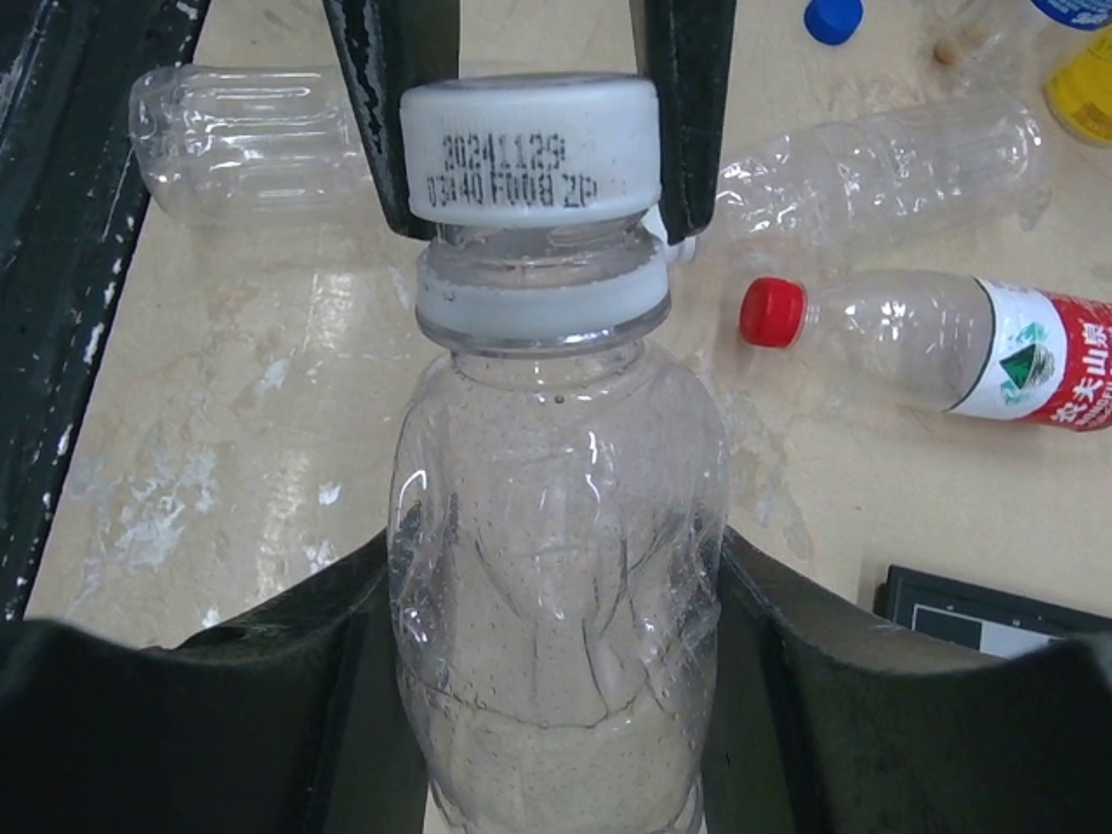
Prompt: How far is the white cap at (508, 152) from where the picture was taken? A rough figure will do. Answer in a sentence.
Response: The white cap at (508, 152) is at a depth of 7 cm.

Prompt: Longest side of the white cap at (508, 152) — how long? A rough figure will do. Answer in a sentence.
Response: Based on the photo, the length of the white cap at (508, 152) is estimated at 3 cm.

Prompt: From this photo, how wide is the red cap at (774, 304)? A rough figure will do. Answer in a sentence.
Response: The red cap at (774, 304) has a width of 3 cm.

Prompt: Estimate how far from the lens the red cap at (774, 304) is. A rough figure will do. Answer in a sentence.
Response: Looking through the camera, the red cap at (774, 304) is about 30 cm away.

Prompt: Quick check: how far is the red cap at (774, 304) from the red-labelled bottle at (940, 339)? A rough figure will do. Answer in a sentence.
Response: Between the red cap at (774, 304) and the red-labelled bottle at (940, 339), the distance is 8 cm.

